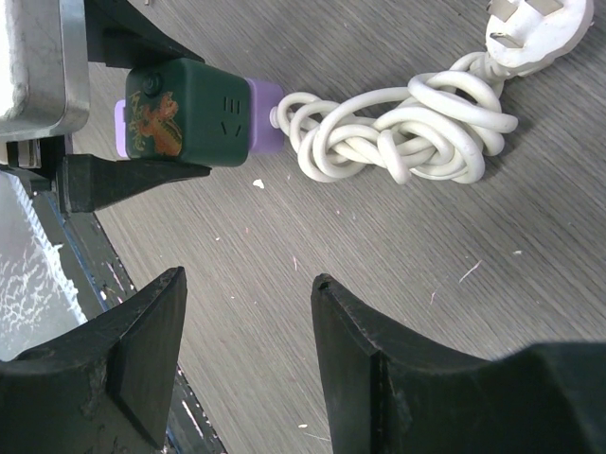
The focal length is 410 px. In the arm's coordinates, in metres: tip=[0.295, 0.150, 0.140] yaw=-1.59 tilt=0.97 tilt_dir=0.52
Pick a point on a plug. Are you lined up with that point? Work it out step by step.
Plug: at (537, 28)
Spot straight below the gripper: (376, 245)
Offset right in the picture ~ 0.080 m
Offset up in the picture ~ 0.096 m
Picture right, in the arm's axes = (cos(yaw), sin(yaw)) = (cos(-1.59), sin(-1.59)) = (-0.019, -1.000)
Picture up, in the arm's axes = (-sin(yaw), cos(yaw)) = (1.000, -0.019)
Move = offset right * picture right + offset up * picture up = 0.080 * (-0.019, -1.000) + 0.096 * (1.000, -0.019) = (0.094, -0.082) m
Target = tip + move = (0.295, 0.150) + (0.094, -0.082) = (0.389, 0.068) m
Length of the move = sqrt(0.094**2 + (-0.082)**2) = 0.125 m
Lined up (within 0.02 m)? 0.125 >= 0.02, so no
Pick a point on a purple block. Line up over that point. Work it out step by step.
Purple block: at (267, 137)
Spot straight below the gripper: (376, 245)
Offset right in the picture ~ -0.071 m
Offset up in the picture ~ 0.070 m
Picture right, in the arm's axes = (cos(yaw), sin(yaw)) = (cos(-1.59), sin(-1.59)) = (-0.019, -1.000)
Picture up, in the arm's axes = (-sin(yaw), cos(yaw)) = (1.000, -0.019)
Move = offset right * picture right + offset up * picture up = -0.071 * (-0.019, -1.000) + 0.070 * (1.000, -0.019) = (0.071, 0.070) m
Target = tip + move = (0.295, 0.150) + (0.071, 0.070) = (0.366, 0.220) m
Length of the move = sqrt(0.071**2 + 0.070**2) = 0.100 m
Lined up already (within 0.02 m)? 0.100 >= 0.02, so no
